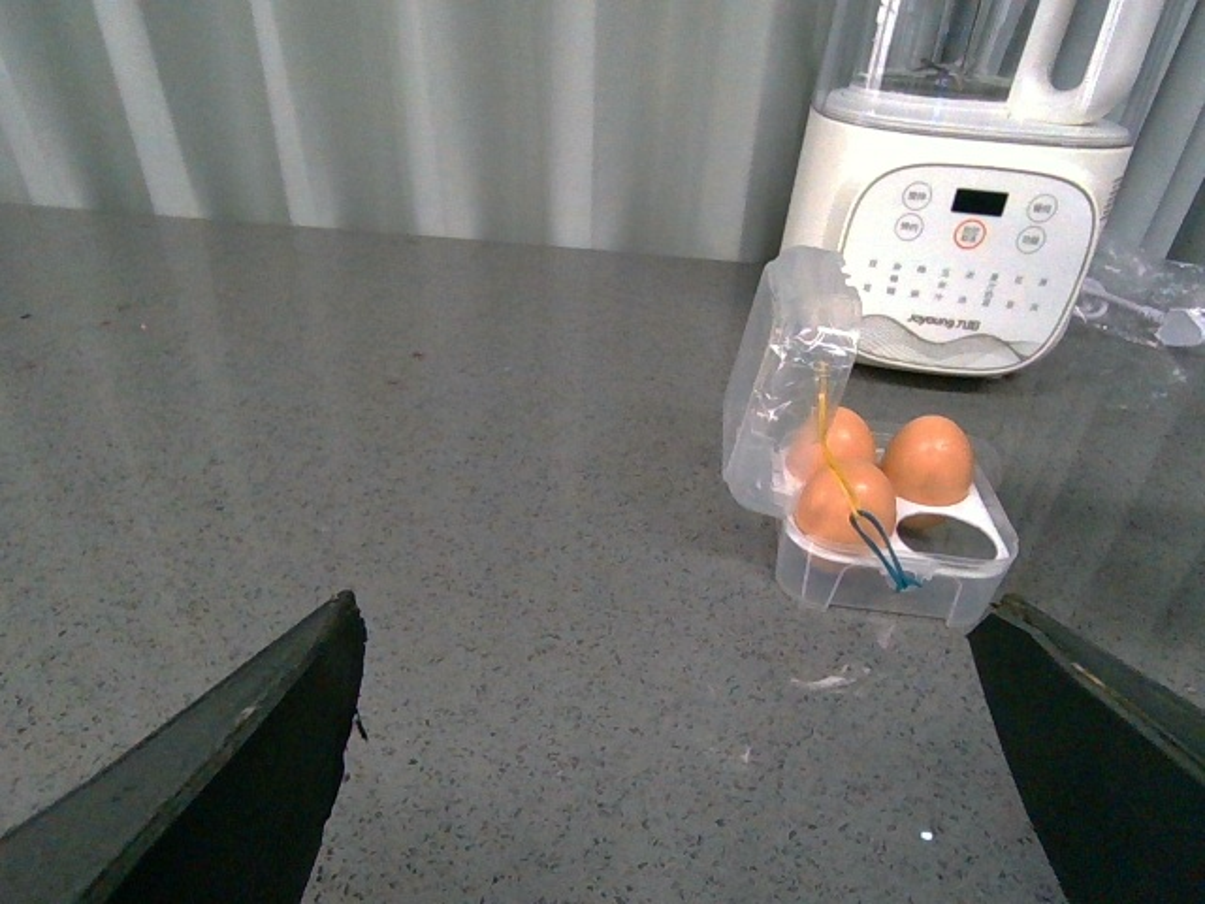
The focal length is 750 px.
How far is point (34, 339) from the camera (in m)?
0.525
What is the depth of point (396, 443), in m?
0.433
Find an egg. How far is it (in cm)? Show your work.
Position in the image: (931, 456)
Edges: (919, 503), (940, 417)
Apparent size = √((940 - 919)² + (503 - 417)²) = 89 px
Actual size ≈ 4.3 cm
Distance = focal length × actual size / apparent size = 750 × 4.3 / 89 = 36.2 cm
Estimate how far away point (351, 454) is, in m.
0.419
